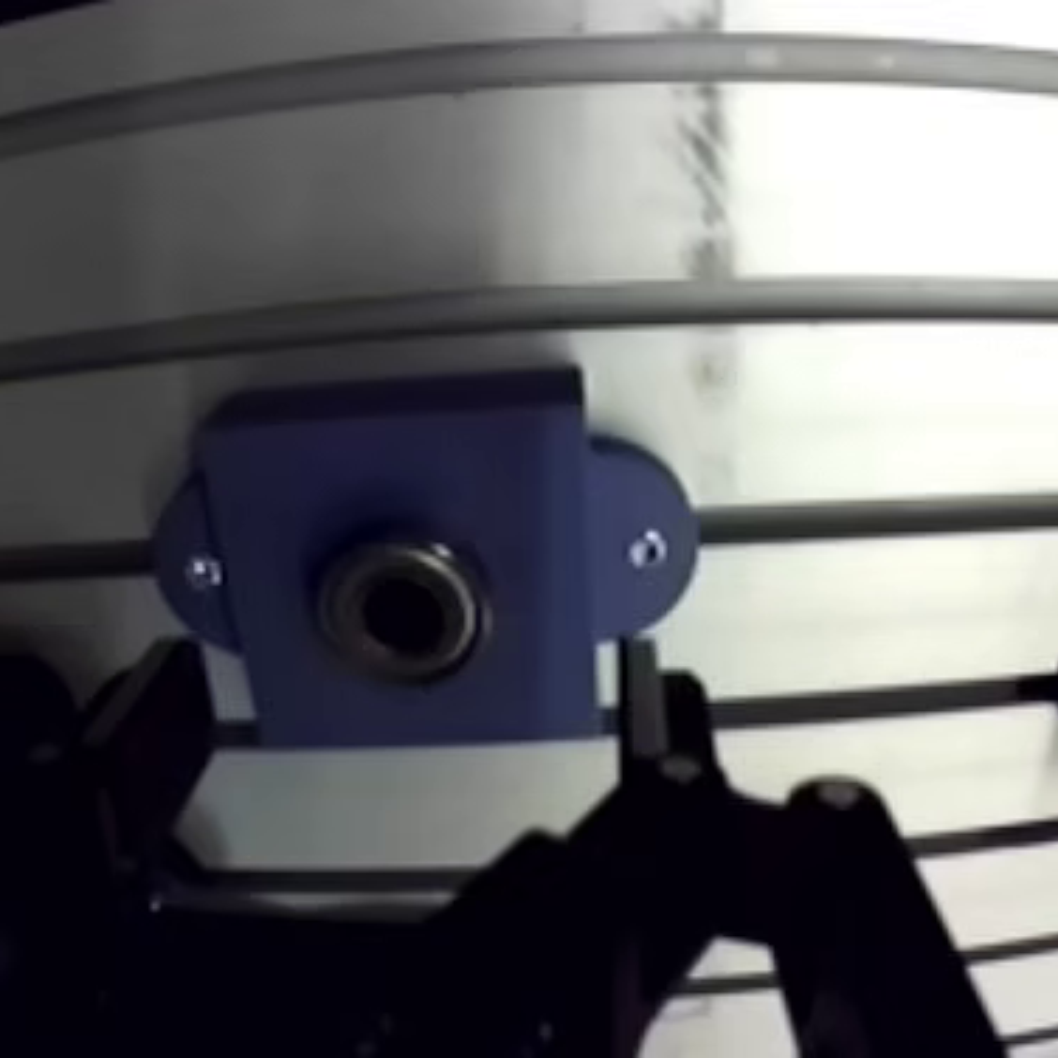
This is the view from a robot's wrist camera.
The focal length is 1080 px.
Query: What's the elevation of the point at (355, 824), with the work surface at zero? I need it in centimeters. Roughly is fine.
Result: 0
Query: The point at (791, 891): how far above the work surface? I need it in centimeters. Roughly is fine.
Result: 13
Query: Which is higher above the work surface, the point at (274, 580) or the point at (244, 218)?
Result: point at (274, 580)
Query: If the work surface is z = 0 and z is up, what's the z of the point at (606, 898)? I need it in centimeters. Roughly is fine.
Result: 14
